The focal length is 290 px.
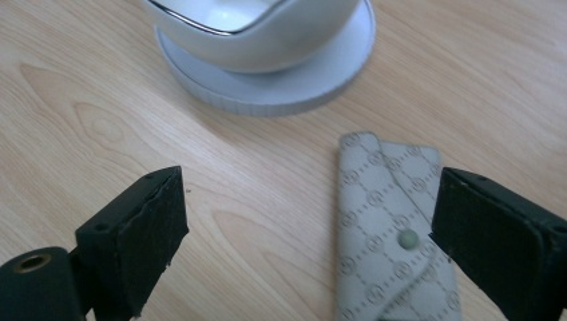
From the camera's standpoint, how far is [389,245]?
0.485 feet

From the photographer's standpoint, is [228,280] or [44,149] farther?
[44,149]

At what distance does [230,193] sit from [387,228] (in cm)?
9.2

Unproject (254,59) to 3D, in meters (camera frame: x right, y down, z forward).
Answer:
(-0.015, -0.054, 0.156)

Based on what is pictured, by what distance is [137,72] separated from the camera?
0.21 meters

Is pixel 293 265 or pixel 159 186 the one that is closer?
pixel 159 186

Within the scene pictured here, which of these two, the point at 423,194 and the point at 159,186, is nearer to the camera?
the point at 159,186

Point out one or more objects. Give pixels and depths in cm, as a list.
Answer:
- patterned pouch [393, 226]: 15.2 cm
- white dish [268, 46]: 14.6 cm

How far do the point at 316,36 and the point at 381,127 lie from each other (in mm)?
84

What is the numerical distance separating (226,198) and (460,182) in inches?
5.15

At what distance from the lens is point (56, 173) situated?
0.18 metres

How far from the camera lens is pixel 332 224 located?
176 millimetres

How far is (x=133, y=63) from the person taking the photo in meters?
0.21

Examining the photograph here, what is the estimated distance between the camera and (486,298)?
163mm

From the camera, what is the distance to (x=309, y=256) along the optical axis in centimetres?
16.7

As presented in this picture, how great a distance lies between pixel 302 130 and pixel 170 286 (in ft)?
0.41

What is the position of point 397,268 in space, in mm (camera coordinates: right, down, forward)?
(57, 53, 143)

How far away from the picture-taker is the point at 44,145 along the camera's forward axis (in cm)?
18.7
